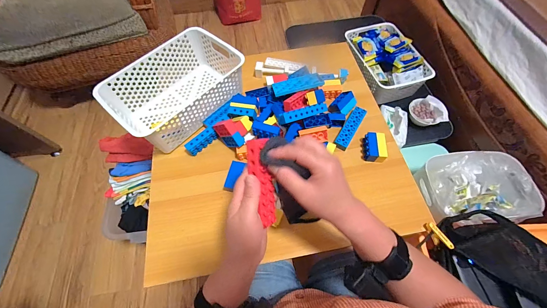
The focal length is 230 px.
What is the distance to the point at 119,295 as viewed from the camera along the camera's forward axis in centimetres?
86.6

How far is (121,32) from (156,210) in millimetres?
939

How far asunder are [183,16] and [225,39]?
418 millimetres

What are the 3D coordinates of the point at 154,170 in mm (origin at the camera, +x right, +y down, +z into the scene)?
(-281, 38, 543)

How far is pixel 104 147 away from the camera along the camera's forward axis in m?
0.783

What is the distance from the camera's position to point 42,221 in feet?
3.251

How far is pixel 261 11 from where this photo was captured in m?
1.714

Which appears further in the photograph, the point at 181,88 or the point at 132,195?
the point at 132,195

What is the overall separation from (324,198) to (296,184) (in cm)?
4.0

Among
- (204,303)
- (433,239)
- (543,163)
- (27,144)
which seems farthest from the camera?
(27,144)

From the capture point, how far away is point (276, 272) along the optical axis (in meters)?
0.480

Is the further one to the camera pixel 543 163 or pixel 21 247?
pixel 21 247

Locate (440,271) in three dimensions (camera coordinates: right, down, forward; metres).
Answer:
(0.240, 0.169, 0.330)

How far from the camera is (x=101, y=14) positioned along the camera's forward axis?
0.981 meters

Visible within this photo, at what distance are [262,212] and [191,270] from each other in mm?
248

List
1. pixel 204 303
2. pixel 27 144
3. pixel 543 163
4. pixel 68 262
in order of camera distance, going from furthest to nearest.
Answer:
pixel 27 144, pixel 68 262, pixel 543 163, pixel 204 303

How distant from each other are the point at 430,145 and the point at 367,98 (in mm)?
387

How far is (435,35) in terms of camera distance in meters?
0.852

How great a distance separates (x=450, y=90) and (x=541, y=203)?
0.428 metres

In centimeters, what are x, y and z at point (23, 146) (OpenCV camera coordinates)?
(-109.7, -3.4, 101.1)

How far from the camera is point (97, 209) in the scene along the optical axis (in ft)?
3.361

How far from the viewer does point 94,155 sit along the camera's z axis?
1.163 meters

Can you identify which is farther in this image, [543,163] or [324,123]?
[543,163]
